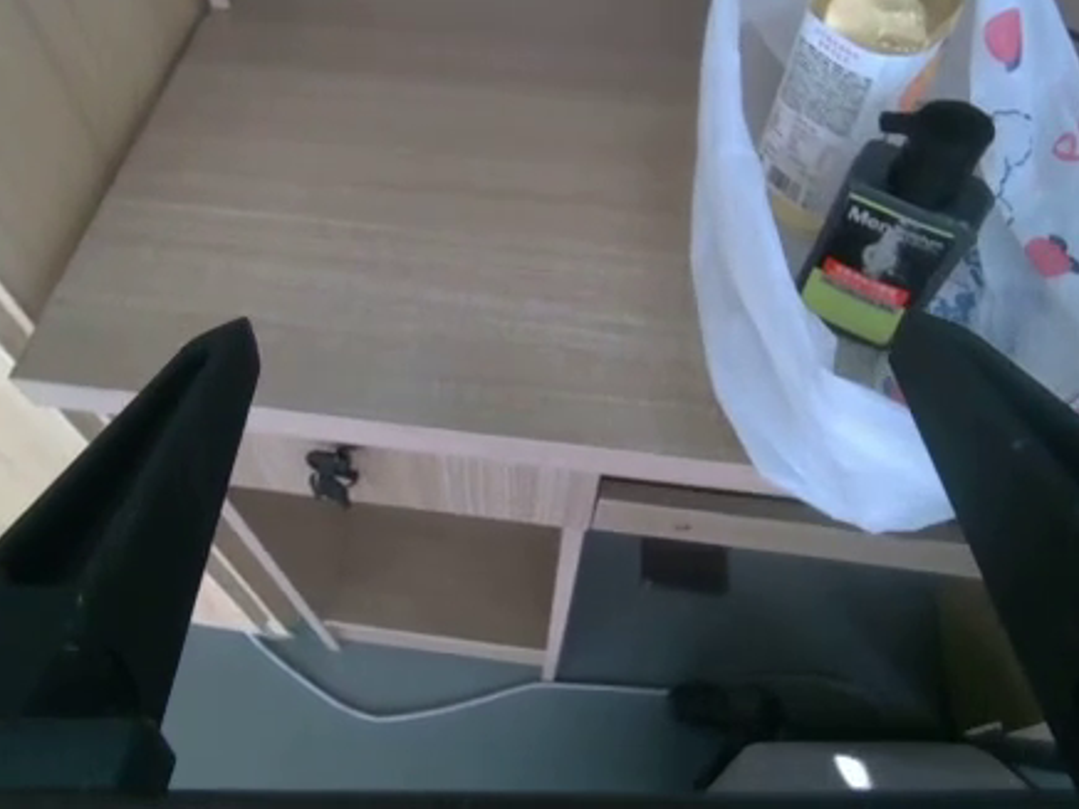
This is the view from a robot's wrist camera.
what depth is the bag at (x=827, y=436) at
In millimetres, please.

321 mm

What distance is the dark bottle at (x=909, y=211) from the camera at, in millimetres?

361 mm

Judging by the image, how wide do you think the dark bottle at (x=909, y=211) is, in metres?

0.062 m

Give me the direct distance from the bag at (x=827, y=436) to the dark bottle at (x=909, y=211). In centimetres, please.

11.8 cm

